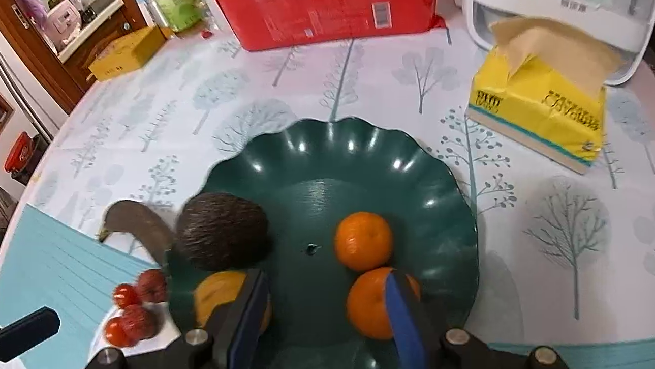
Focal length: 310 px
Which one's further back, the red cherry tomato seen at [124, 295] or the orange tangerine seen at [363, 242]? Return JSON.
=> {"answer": "red cherry tomato"}
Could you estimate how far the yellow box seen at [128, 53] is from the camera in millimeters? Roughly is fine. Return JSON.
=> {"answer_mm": 475}
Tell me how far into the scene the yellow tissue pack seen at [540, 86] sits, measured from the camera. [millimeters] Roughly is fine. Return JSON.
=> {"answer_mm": 209}
